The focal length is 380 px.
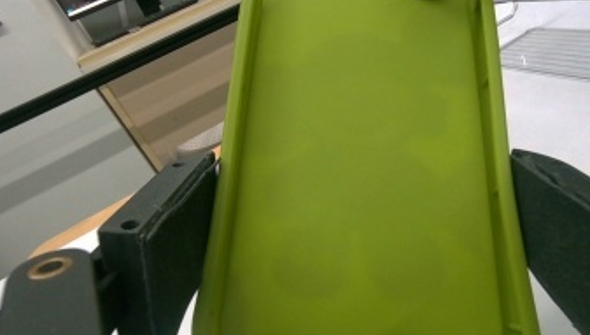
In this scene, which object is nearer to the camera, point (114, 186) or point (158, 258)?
point (158, 258)

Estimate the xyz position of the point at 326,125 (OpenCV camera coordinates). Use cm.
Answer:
(0.8, -1.1, 9.4)

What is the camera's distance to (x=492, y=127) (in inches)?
3.36

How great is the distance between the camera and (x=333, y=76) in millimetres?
98

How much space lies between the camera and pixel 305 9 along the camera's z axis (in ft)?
0.346

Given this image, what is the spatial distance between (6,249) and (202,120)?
798 millimetres

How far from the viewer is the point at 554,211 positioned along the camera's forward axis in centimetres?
7.1

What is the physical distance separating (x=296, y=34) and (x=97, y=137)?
1.444 meters

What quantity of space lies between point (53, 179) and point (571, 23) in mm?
1509

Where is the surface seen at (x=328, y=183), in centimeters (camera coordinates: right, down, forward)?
(0.8, 0.4, 9.0)

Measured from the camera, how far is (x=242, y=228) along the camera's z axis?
3.47 inches

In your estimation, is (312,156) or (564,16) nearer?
(312,156)

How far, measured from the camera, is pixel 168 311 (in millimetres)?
69

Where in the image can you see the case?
[368,158]

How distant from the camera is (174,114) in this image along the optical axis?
4.806ft

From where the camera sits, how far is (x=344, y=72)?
0.321 ft

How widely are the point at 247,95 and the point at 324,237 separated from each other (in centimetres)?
4.0

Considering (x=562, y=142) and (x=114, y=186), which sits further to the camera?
(x=114, y=186)
